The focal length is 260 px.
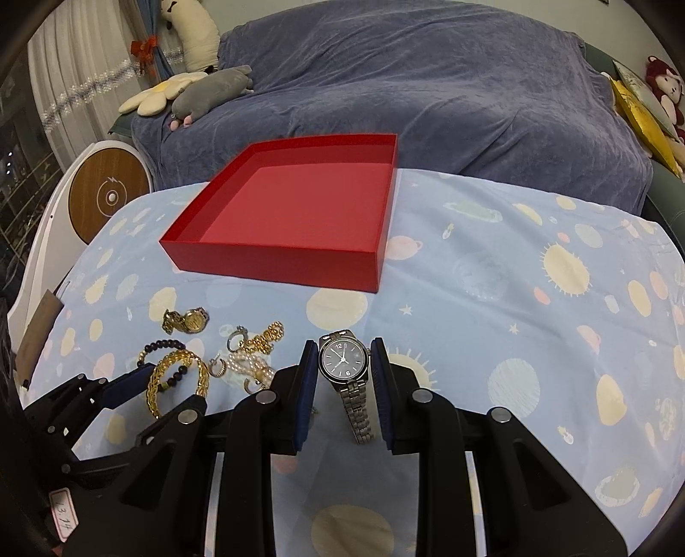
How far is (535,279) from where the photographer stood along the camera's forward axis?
0.205m

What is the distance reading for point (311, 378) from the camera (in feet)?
0.320

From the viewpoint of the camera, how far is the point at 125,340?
222 mm

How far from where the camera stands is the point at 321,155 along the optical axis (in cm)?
38.1

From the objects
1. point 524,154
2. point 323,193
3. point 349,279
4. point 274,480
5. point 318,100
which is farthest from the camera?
point 318,100

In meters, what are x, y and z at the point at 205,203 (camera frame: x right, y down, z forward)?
(-0.185, -0.100, 0.311)

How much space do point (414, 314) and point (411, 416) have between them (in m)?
0.142

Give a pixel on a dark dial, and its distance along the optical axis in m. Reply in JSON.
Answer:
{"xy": [343, 361], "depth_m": 0.114}

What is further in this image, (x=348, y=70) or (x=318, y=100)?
(x=348, y=70)

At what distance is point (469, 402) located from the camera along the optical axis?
155mm

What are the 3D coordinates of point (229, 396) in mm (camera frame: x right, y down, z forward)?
(-89, 93, 179)

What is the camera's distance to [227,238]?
30.2 centimetres

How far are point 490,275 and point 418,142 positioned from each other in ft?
2.025

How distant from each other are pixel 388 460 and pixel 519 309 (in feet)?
0.526

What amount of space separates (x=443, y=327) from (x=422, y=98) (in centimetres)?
74.9

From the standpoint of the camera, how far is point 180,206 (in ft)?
1.277

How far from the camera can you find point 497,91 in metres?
0.665
